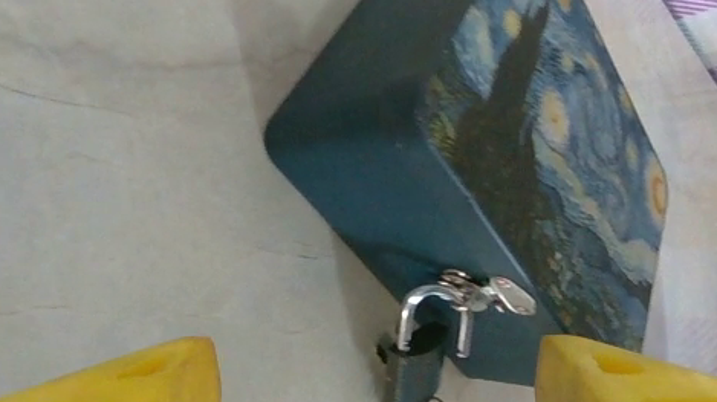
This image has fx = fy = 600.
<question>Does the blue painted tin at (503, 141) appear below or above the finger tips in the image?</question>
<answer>In the image, the blue painted tin at (503, 141) is above the finger tips.</answer>
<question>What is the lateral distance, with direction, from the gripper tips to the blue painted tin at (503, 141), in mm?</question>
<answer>Roughly 42 mm right for the blue painted tin at (503, 141).</answer>
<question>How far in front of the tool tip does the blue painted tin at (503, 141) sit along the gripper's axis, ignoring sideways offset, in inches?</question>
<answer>I'd say 4 in.</answer>
